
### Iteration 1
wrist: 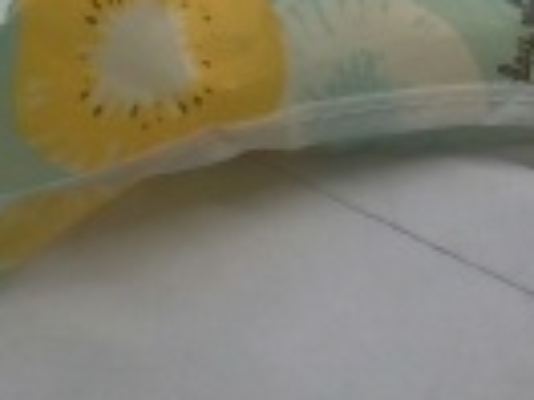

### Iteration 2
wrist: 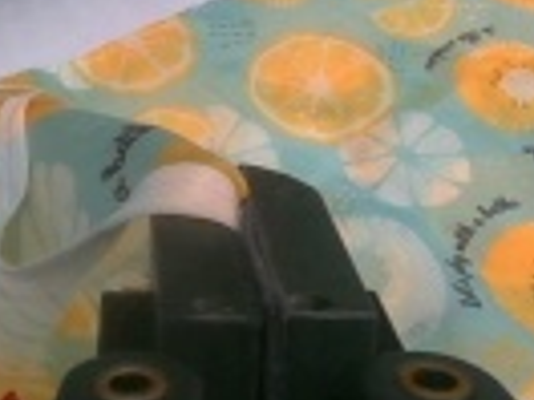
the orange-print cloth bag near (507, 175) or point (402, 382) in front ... point (402, 382)
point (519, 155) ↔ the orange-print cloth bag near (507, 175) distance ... 0.9 cm
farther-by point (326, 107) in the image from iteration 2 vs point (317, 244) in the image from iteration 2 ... 22.1 cm
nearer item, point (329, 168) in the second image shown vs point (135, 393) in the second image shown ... point (135, 393) in the second image shown

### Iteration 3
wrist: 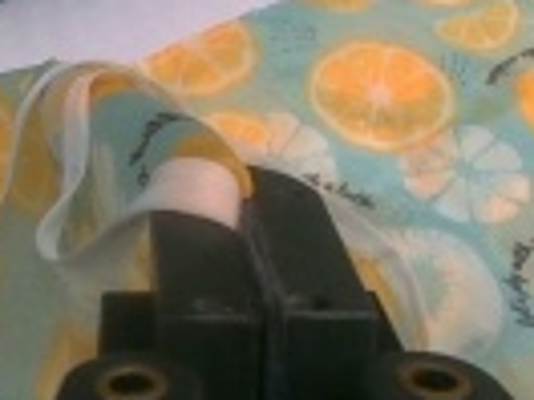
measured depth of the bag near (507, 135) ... 31.3 cm
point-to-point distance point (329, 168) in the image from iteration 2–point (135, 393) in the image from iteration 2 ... 23.0 cm
